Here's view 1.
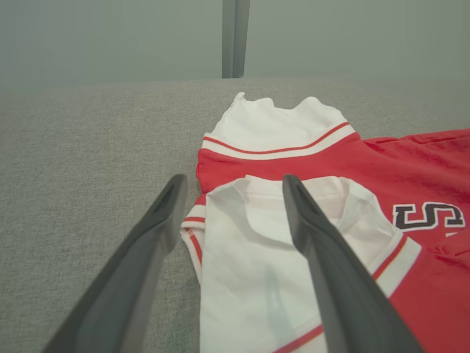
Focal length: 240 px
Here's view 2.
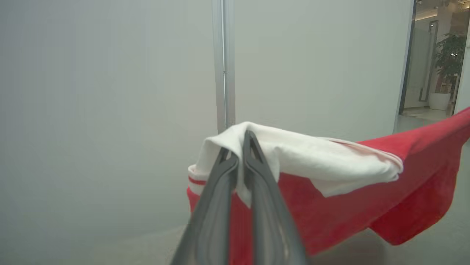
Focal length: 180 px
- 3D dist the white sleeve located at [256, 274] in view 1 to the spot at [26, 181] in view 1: 19 cm
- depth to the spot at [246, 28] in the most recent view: 54 cm
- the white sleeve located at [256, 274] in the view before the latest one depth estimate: 14 cm
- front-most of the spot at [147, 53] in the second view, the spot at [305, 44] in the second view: the spot at [147, 53] in the second view
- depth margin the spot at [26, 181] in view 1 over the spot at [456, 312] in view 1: 5 cm
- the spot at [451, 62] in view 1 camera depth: 80 cm
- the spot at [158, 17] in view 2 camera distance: 45 cm
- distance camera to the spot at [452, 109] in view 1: 34 cm
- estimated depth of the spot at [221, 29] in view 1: 60 cm
